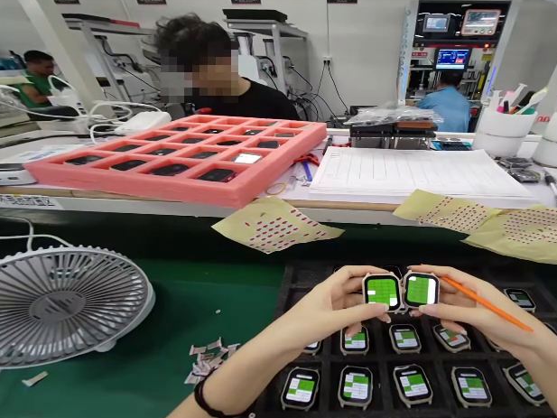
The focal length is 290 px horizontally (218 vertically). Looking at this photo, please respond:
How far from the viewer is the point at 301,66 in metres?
2.863

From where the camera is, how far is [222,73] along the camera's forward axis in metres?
1.194

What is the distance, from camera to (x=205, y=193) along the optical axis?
0.375 m

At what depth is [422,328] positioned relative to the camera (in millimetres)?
378

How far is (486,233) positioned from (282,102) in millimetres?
1038

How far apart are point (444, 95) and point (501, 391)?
8.034ft

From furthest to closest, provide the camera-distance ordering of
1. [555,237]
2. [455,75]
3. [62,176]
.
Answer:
[455,75], [62,176], [555,237]

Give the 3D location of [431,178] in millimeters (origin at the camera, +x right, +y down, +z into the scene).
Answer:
(224, -61, 385)

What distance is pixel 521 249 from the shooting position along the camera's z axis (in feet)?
1.116

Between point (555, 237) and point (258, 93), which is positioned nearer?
point (555, 237)

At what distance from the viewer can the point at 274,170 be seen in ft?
1.405

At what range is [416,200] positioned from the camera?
0.318 metres

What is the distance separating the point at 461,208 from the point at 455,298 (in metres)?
0.141

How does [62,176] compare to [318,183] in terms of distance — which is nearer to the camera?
[318,183]

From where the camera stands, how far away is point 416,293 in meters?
0.277

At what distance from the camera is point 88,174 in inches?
17.10

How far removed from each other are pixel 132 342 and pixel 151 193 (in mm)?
289

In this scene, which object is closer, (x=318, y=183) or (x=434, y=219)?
(x=434, y=219)

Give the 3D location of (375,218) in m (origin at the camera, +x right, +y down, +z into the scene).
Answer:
(0.129, 0.017, 0.370)

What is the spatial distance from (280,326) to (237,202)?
0.191m

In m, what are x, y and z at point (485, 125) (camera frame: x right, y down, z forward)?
(0.376, -0.207, 0.450)

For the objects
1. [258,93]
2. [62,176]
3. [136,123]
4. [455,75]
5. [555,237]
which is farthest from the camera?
[455,75]

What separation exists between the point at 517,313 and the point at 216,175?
0.395 meters
